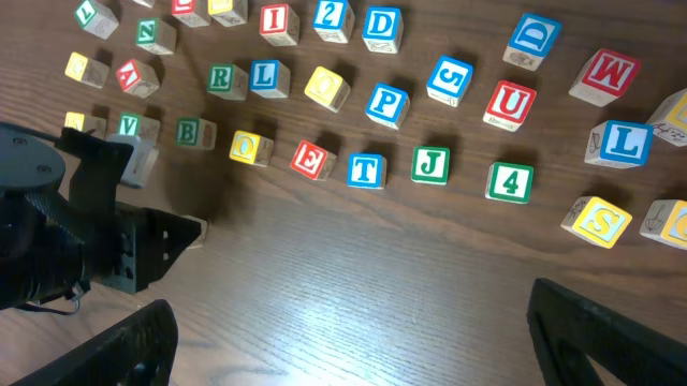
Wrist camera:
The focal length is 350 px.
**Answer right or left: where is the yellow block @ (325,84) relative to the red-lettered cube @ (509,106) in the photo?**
left

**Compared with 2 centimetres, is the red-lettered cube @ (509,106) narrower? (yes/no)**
no

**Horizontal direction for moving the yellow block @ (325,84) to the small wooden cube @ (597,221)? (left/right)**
right

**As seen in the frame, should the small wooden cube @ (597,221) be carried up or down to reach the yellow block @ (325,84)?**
up

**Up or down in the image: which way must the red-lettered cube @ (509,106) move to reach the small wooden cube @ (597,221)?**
down

